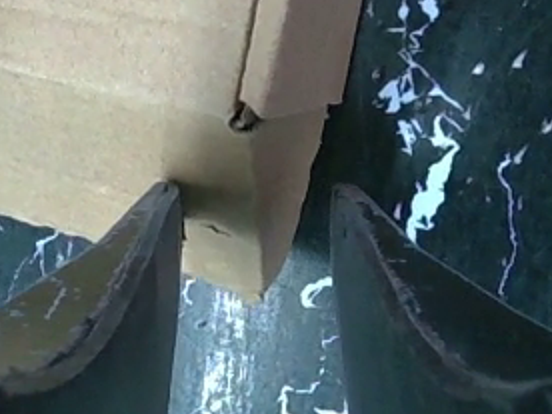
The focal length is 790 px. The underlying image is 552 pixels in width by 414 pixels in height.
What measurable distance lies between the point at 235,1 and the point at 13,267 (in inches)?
4.61

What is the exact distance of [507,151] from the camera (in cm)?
16.3

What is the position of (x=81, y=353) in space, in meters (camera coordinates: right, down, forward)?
(-0.018, 0.014, 0.076)

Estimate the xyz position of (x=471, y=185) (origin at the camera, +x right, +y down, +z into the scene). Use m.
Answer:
(0.041, -0.005, 0.167)

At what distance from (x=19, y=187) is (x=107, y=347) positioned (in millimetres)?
97

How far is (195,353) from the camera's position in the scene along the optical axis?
0.642ft

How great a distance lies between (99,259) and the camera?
10.6 cm

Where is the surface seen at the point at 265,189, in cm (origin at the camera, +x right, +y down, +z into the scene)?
(-0.2, -0.4, 14.6)

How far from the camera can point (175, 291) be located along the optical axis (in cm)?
13.4

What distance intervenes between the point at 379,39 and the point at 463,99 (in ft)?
0.073

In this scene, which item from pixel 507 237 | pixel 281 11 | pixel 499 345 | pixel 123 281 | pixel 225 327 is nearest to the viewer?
pixel 499 345

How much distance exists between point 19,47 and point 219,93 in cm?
4.1

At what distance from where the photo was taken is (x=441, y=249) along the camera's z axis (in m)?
0.171

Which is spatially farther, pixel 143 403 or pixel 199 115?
pixel 199 115

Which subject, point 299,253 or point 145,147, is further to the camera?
point 299,253

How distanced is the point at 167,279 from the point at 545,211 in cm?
8.2

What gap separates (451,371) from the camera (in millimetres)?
67

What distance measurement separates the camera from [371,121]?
17.2cm

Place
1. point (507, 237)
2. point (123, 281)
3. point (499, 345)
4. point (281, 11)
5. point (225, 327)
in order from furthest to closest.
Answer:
point (225, 327)
point (507, 237)
point (281, 11)
point (123, 281)
point (499, 345)

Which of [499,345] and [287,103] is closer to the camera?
[499,345]

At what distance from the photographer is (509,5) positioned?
15.8cm

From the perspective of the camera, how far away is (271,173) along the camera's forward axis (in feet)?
0.482

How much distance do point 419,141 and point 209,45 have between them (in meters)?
0.059
